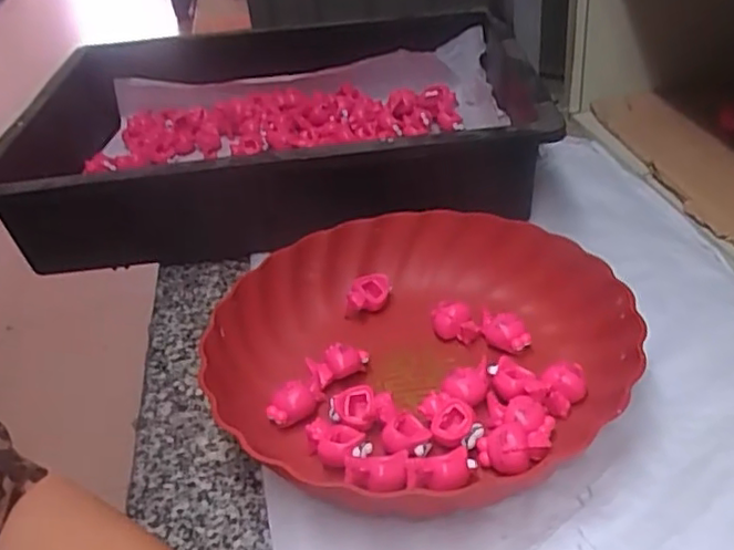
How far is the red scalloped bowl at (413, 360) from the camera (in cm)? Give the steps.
Endpoints: (200, 362), (646, 362)
True size ≈ 27.6 cm
Size in the image = 646 − 200 = 446 px
Focal length ≈ 690 px
Distance from the camera = focal length × true size / size in the image = 690 × 27.6 / 446 = 42.7 cm
